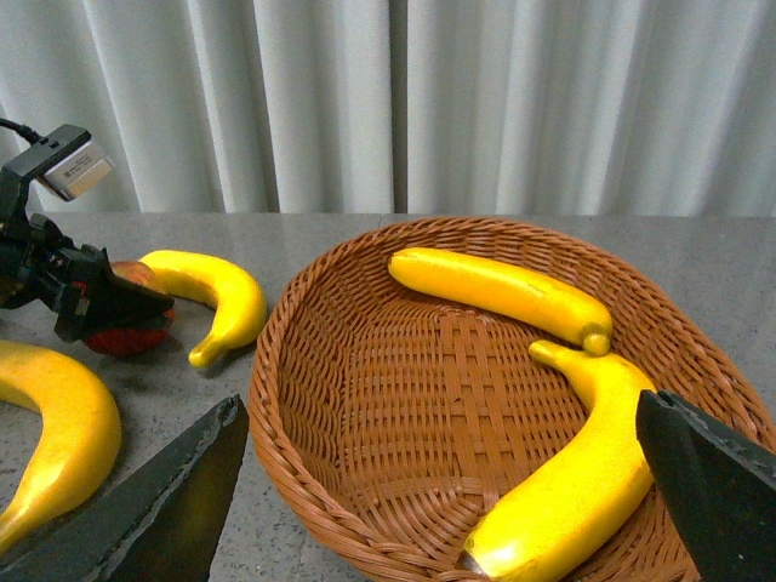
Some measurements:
<question>The gripper should back off from the apple; which way should it move sideways?
A) left
B) right</question>
<answer>B)</answer>
<question>The location of the apple at pixel (123, 342): how do I move the wicker basket at pixel (403, 406) there, using the camera's left/right, up/down and forward/back?
A) left 20.7 cm / down 3.7 cm / forward 4.4 cm
B) right 20.7 cm / up 3.7 cm / forward 4.4 cm
C) right 20.7 cm / down 3.7 cm / forward 4.4 cm
D) left 20.7 cm / up 3.7 cm / forward 4.4 cm</question>
<answer>D)</answer>
<question>Seen in this image, does the gripper lie left or right of the yellow banana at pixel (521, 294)?
A) left
B) right</question>
<answer>A)</answer>
<question>Toward the wicker basket at pixel (403, 406) in the image: is the yellow banana moved up or down?
A) down
B) up</question>
<answer>A)</answer>
